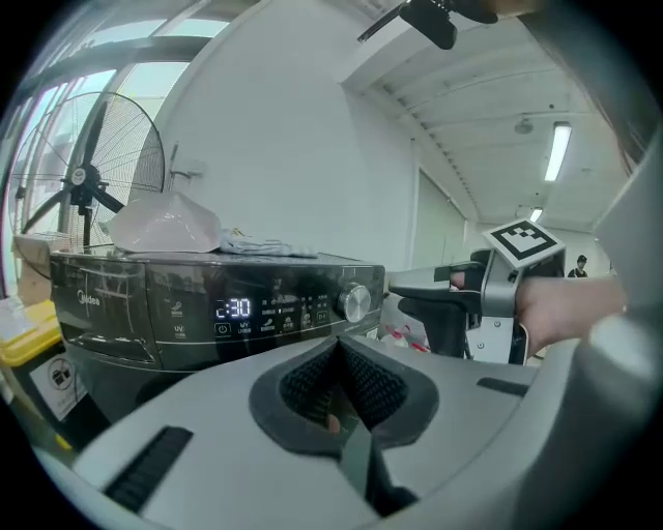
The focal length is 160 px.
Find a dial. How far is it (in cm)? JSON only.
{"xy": [354, 301], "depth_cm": 25.2}
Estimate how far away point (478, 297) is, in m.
0.110
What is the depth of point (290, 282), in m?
0.197
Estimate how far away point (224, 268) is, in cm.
15.0
